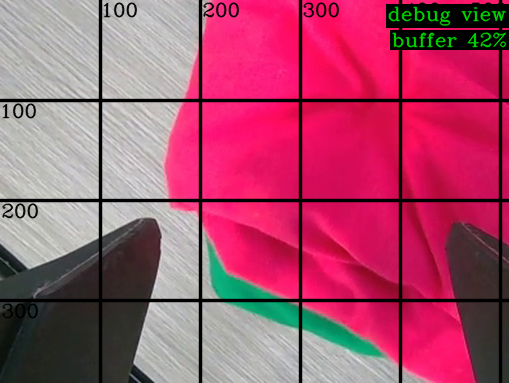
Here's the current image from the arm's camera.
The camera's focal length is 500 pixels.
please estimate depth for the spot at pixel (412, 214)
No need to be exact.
The spot at pixel (412, 214) lies at roughly 17 centimetres from the camera.
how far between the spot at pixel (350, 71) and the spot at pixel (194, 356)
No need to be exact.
The distance separating the spot at pixel (350, 71) and the spot at pixel (194, 356) is roughly 25 centimetres.
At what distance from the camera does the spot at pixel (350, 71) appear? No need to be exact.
The picture puts the spot at pixel (350, 71) at a depth of 18 centimetres.
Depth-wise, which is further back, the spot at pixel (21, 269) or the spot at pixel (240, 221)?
Comparing the spot at pixel (240, 221) and the spot at pixel (21, 269), the more distant object is the spot at pixel (21, 269).
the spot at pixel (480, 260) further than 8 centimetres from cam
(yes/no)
yes
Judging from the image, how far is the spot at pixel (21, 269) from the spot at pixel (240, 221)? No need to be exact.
The direct distance between the spot at pixel (21, 269) and the spot at pixel (240, 221) works out to 26 centimetres.
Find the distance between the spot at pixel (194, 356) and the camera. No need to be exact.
The distance from the camera to the spot at pixel (194, 356) is 36 centimetres.
